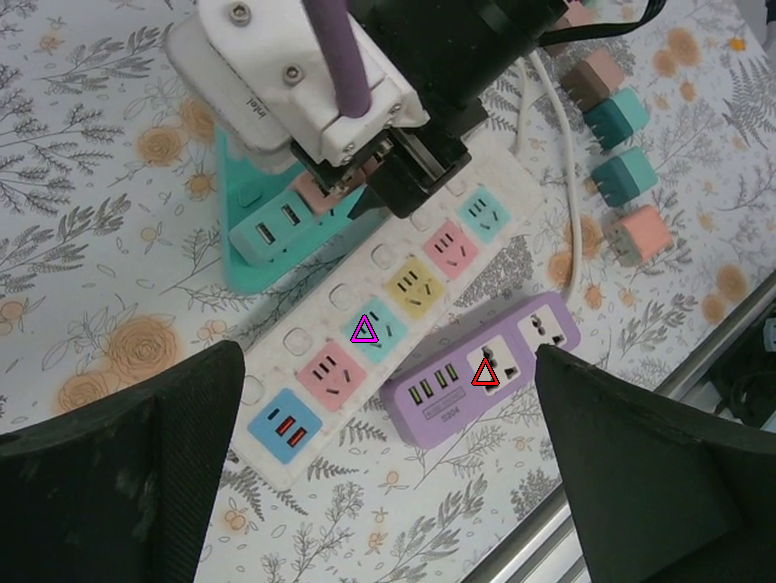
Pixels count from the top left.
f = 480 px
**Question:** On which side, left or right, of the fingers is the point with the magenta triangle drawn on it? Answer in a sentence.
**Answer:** The side of the gripper that the point with the magenta triangle drawn on it is on is the left.

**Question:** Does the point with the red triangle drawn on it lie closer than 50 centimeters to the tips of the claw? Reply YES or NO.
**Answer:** YES

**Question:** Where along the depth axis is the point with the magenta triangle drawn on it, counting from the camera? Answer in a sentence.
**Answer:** The estimated depth of the point with the magenta triangle drawn on it from the camera is 31.9 centimeters.

